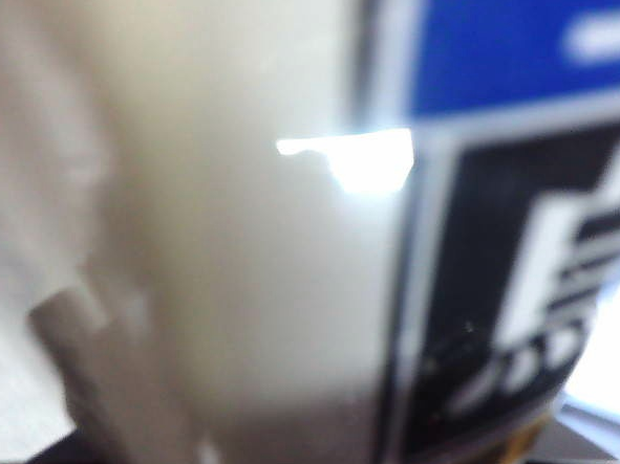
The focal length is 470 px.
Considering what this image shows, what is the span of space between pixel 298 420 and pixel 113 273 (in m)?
0.028

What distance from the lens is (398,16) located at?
4.4 centimetres

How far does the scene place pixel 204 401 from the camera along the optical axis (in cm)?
7.4

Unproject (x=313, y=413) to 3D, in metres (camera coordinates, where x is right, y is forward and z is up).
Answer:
(0.000, 0.051, -0.019)

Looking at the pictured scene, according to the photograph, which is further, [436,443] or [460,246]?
[436,443]

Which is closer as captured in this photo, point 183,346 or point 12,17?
point 183,346

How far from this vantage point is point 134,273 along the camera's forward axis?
0.175 feet

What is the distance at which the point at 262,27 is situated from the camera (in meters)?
0.060

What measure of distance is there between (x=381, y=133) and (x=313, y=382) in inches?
1.05

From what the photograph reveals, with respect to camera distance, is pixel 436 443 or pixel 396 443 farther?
pixel 436 443

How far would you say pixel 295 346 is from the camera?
0.161 ft

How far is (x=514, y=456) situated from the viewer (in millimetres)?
69

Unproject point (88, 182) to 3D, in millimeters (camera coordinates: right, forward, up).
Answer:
(-27, 57, 6)

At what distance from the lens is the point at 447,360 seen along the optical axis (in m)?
0.063

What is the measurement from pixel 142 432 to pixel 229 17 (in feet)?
0.206

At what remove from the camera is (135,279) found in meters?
0.054

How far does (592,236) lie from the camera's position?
63 mm

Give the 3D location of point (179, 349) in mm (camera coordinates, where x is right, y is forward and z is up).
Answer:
(-14, 53, -13)

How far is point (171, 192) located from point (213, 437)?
4.1cm

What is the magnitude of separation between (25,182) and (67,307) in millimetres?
47

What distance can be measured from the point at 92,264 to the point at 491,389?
54 mm
